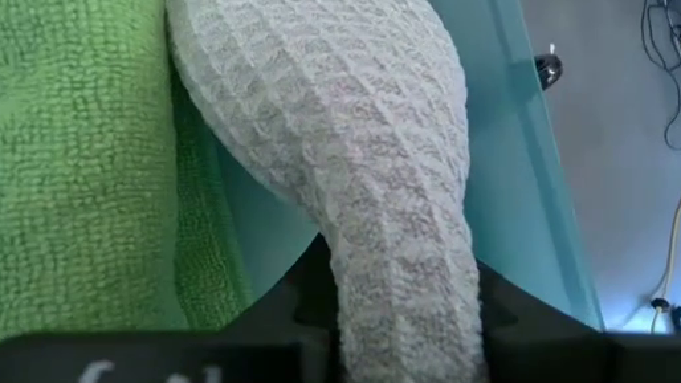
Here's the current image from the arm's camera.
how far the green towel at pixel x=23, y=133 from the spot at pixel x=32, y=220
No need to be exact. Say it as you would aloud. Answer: sixteen millimetres
